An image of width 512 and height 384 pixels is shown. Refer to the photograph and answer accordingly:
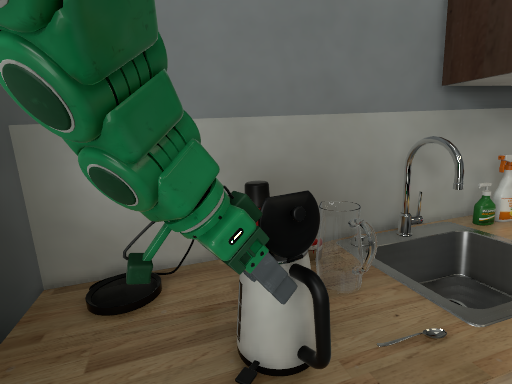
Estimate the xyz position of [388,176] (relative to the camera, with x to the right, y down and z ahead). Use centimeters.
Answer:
(50.3, -5.9, 108.7)

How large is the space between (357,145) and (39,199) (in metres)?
0.990

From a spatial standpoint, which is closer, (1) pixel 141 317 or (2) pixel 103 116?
(2) pixel 103 116

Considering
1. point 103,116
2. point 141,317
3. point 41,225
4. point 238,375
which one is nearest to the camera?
point 103,116

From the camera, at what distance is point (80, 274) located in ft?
2.697

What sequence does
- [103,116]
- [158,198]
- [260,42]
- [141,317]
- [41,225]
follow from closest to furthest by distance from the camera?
[103,116]
[158,198]
[141,317]
[41,225]
[260,42]

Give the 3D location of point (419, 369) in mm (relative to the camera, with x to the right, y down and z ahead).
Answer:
(272, 295, 476)

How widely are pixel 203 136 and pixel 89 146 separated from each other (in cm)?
65.2

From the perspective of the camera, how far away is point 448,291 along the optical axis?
0.990 m

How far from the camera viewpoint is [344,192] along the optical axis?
1041mm

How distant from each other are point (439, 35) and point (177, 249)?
119.4 centimetres

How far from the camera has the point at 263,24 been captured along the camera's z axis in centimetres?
85.5

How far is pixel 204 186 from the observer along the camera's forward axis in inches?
10.56

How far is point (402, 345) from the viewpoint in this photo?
20.86 inches

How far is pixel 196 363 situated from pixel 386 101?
0.998m

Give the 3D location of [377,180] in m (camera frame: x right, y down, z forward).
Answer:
(0.456, -0.043, 1.075)

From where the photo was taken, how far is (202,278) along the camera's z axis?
0.820 metres

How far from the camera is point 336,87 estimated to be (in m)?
0.961

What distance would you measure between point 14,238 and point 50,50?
2.722 ft

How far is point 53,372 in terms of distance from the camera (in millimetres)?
510

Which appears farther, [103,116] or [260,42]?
[260,42]

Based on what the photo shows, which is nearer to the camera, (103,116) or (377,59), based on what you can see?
(103,116)

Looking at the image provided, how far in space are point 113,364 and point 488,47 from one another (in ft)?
4.373
